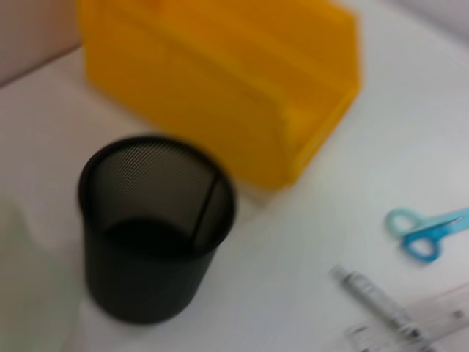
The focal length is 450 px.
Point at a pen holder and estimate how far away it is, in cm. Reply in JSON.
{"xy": [154, 228], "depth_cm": 32.8}
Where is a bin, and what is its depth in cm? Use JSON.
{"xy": [220, 81], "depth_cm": 31.1}
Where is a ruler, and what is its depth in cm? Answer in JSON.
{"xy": [418, 323], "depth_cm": 34.7}
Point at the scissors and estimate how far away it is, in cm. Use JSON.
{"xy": [425, 231], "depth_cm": 39.9}
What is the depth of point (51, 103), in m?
0.384
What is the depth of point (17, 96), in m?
0.380
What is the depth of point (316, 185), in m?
0.410
